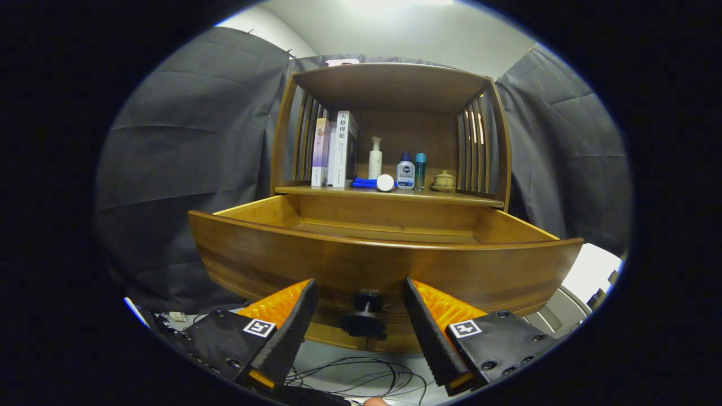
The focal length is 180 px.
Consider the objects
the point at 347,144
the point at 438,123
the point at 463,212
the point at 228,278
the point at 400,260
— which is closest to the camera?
the point at 400,260

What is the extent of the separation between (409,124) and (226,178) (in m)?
0.902

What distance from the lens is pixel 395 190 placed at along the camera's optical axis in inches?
18.31

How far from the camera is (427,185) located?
0.695m

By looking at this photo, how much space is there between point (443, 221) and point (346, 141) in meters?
0.375

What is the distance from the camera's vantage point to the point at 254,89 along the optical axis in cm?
76.1

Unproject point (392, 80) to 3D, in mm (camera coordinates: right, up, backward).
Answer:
(82, 445, -414)

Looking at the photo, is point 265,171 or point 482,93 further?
point 265,171

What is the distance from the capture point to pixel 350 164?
1.899 ft

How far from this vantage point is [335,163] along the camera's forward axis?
52.4 cm

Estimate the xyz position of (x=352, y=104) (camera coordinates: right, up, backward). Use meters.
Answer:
(-0.052, 0.480, -0.617)

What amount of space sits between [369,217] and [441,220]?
0.625ft

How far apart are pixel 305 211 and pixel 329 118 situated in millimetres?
482

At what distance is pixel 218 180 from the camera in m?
0.677

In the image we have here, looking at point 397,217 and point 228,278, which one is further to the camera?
point 397,217

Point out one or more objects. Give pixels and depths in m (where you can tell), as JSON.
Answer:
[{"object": "drawer", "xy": [282, 259], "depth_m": 0.149}, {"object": "knob", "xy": [365, 316]}]

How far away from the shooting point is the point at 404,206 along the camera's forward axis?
1.506 feet

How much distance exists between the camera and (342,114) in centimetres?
49.9
